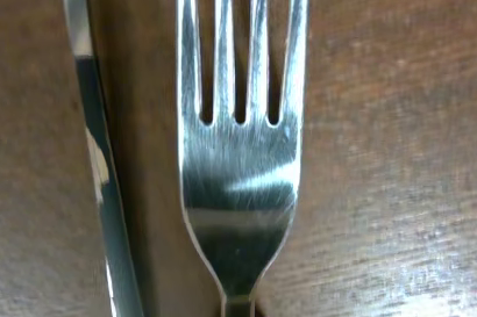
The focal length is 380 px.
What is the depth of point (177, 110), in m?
0.08
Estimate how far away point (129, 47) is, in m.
0.08
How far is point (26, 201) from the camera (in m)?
0.09
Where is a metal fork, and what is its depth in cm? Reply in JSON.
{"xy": [239, 157], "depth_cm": 8.3}
